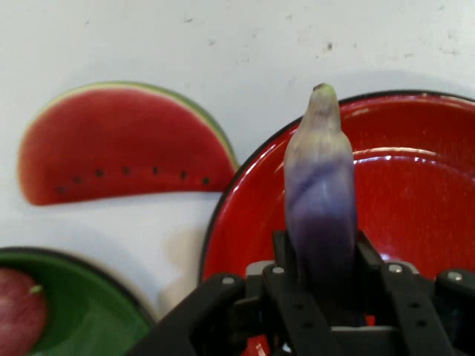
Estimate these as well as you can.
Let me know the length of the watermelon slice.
Roughly 13.5 centimeters.
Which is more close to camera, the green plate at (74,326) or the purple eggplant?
The purple eggplant, I think.
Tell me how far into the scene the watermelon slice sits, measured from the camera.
Roughly 29.3 centimeters from the viewpoint.
